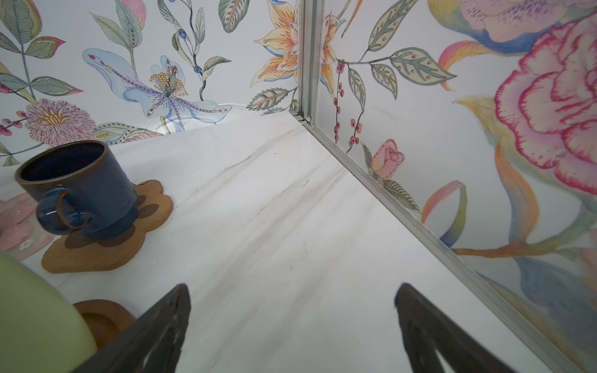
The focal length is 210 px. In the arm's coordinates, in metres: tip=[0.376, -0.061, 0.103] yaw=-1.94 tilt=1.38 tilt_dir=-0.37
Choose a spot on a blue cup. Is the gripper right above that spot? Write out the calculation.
Blue cup: at (73, 177)
Going straight down, the gripper lands at: (289, 359)
Offset right in the image ~ -0.177 m
Offset up in the image ~ 0.092 m
Image right, in the arm's axes = (cos(yaw), sin(yaw)) = (cos(-1.94), sin(-1.94)) = (-0.361, -0.933)
Image up, in the arm's axes = (-sin(yaw), cos(yaw)) = (0.933, -0.361)
Move = offset right * image right + offset up * image up = -0.177 * (-0.361, -0.933) + 0.092 * (0.933, -0.361) = (0.150, 0.132) m
Target = tip + move = (0.376, -0.061) + (0.150, 0.132) = (0.526, 0.071) m
Length of the move = sqrt(0.150**2 + 0.132**2) = 0.200 m
Lined up (within 0.02 m)? 0.200 >= 0.02, so no
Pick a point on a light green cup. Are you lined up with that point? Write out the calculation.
Light green cup: at (46, 337)
Going straight down, the gripper lands at: (289, 359)
Offset right in the image ~ -0.122 m
Offset up in the image ~ -0.006 m, ignoring height (the point only appears above the landing spot because of the viewpoint)
Image right, in the arm's axes = (cos(yaw), sin(yaw)) = (cos(-1.94), sin(-1.94)) = (-0.361, -0.933)
Image up, in the arm's axes = (-sin(yaw), cos(yaw)) = (0.933, -0.361)
Move = offset right * image right + offset up * image up = -0.122 * (-0.361, -0.933) + (-0.006) * (0.933, -0.361) = (0.038, 0.116) m
Target = tip + move = (0.376, -0.061) + (0.038, 0.116) = (0.414, 0.055) m
Length of the move = sqrt(0.038**2 + 0.116**2) = 0.122 m
Lined up (within 0.02 m)? 0.122 >= 0.02, so no
